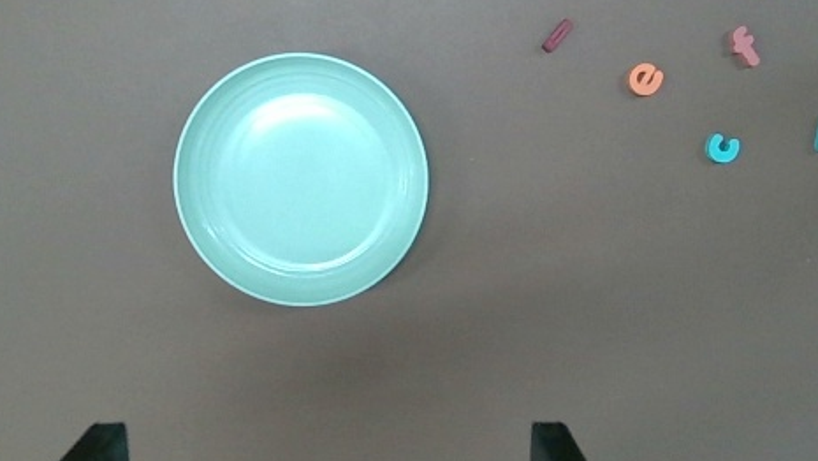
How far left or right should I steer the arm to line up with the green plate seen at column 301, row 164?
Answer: left by 4.9 centimetres
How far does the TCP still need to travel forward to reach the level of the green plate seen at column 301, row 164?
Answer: roughly 38.6 centimetres
